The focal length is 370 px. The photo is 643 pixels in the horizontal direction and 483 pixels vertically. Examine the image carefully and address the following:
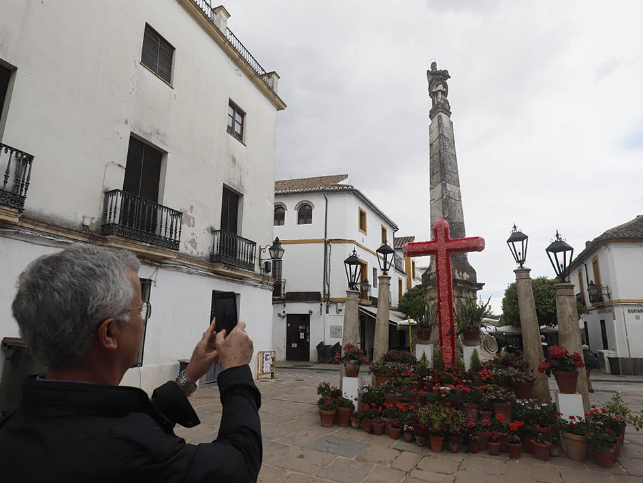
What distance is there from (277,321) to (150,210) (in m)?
12.8

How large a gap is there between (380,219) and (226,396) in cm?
2404

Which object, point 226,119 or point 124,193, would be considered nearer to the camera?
point 124,193

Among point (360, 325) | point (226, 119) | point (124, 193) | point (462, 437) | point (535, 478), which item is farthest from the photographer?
point (360, 325)

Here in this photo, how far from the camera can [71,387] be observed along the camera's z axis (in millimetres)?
918

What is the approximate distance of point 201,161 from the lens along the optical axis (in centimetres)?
997

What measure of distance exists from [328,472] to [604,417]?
3554 mm

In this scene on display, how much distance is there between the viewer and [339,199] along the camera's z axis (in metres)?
20.5

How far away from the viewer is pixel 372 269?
23.1 metres

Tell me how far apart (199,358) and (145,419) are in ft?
1.59

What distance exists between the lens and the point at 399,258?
89.7 feet

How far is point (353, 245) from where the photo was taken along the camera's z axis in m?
20.4

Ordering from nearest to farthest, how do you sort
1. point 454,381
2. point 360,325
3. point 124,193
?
point 454,381, point 124,193, point 360,325

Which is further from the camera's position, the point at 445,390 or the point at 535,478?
the point at 445,390

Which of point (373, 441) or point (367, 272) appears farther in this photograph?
point (367, 272)

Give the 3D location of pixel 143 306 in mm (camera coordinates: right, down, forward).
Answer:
(-640, 236, 1304)

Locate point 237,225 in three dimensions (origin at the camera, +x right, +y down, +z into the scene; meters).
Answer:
(-2.60, -0.48, 11.43)

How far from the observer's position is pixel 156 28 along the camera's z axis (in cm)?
897

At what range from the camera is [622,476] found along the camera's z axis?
422 centimetres

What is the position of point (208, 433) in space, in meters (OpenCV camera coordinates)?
(-1.65, 2.81, 5.30)

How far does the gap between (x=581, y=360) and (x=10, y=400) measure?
8128mm

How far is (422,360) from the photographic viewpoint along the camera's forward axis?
24.3 feet

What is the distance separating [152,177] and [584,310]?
72.2 feet
